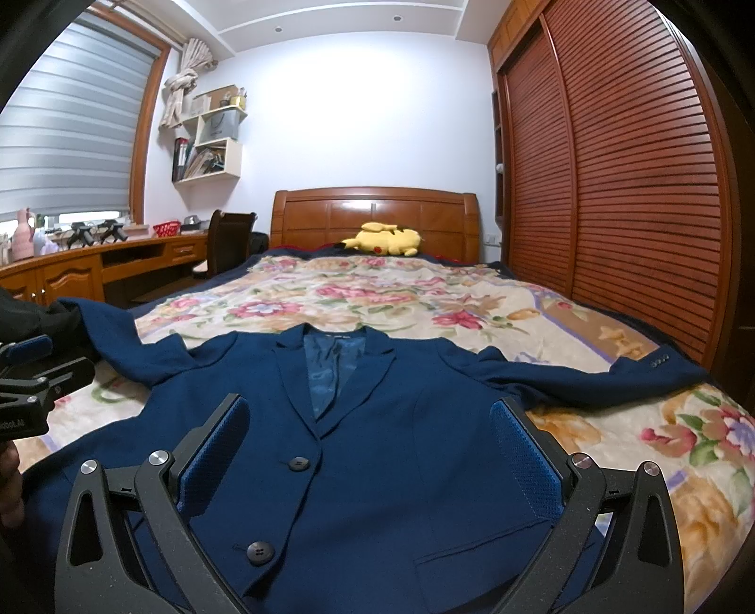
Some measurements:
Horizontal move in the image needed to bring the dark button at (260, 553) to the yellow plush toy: right.
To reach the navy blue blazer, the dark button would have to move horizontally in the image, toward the right.
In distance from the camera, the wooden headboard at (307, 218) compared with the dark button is farther.
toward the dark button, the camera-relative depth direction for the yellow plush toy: closer
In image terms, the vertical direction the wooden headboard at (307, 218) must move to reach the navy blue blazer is down.
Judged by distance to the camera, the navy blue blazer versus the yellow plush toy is closer.
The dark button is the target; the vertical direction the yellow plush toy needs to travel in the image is down.
